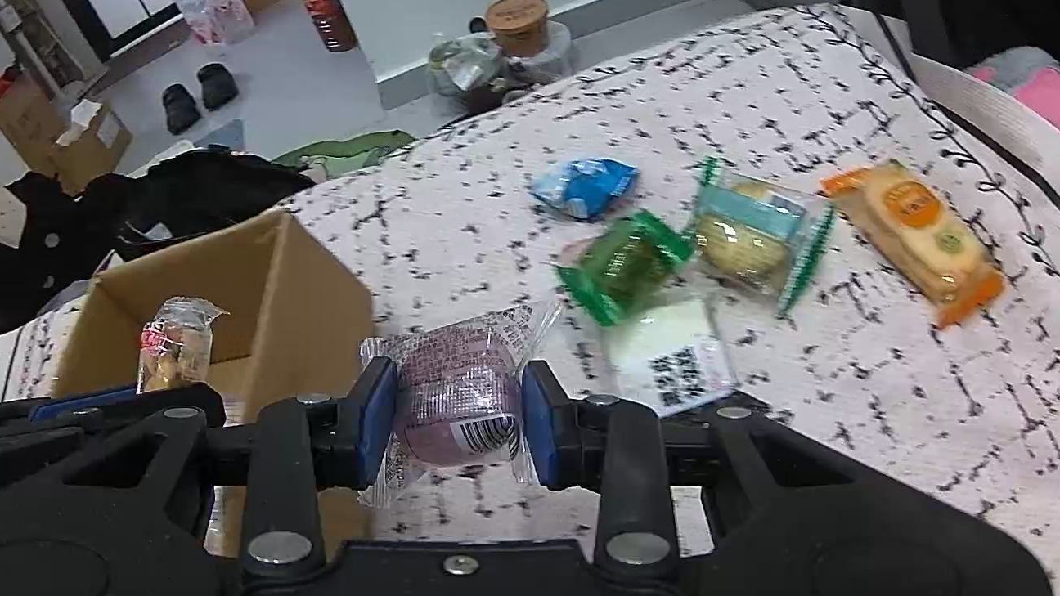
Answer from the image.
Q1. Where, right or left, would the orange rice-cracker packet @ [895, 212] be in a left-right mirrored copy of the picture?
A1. Left.

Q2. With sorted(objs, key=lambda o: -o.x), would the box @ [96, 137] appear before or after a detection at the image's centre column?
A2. After.

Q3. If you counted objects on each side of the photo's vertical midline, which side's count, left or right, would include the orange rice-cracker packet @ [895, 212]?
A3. Right.

